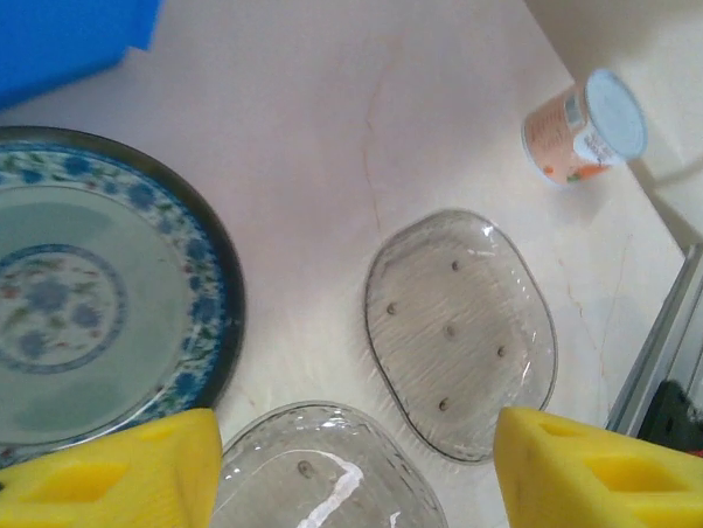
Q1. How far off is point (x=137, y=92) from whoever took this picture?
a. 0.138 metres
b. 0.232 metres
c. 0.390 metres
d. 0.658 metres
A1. b.

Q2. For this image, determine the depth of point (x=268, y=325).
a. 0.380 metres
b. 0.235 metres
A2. b.

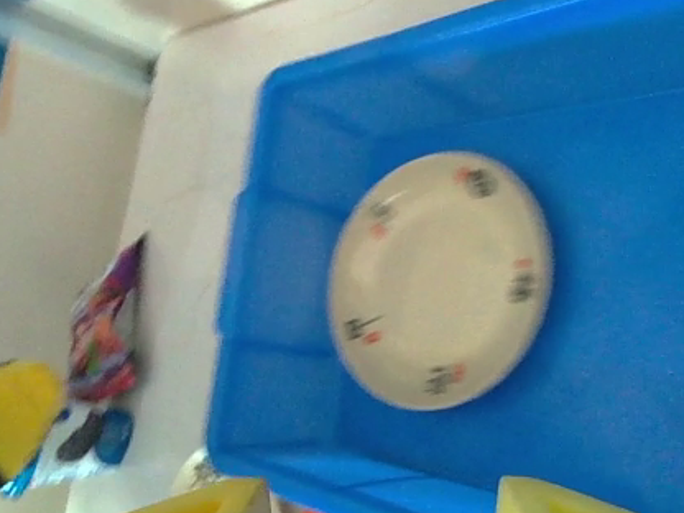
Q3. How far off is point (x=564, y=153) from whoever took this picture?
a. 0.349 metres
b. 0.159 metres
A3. a.

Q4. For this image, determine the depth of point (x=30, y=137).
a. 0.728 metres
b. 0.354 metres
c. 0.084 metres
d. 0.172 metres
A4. a.

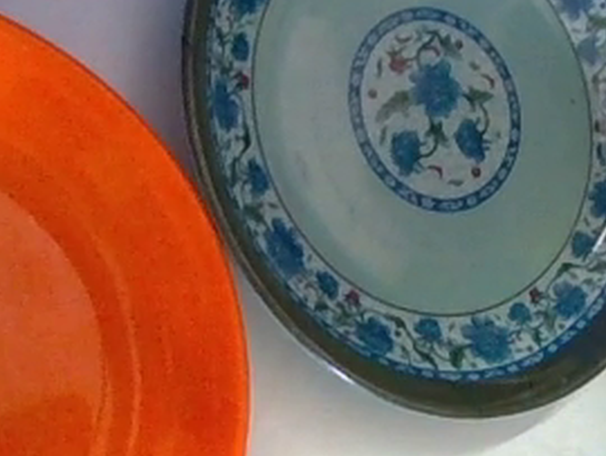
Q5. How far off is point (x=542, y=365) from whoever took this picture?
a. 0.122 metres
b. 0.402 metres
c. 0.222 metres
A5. c.

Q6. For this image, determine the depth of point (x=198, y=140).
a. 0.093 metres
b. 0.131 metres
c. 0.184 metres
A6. c.

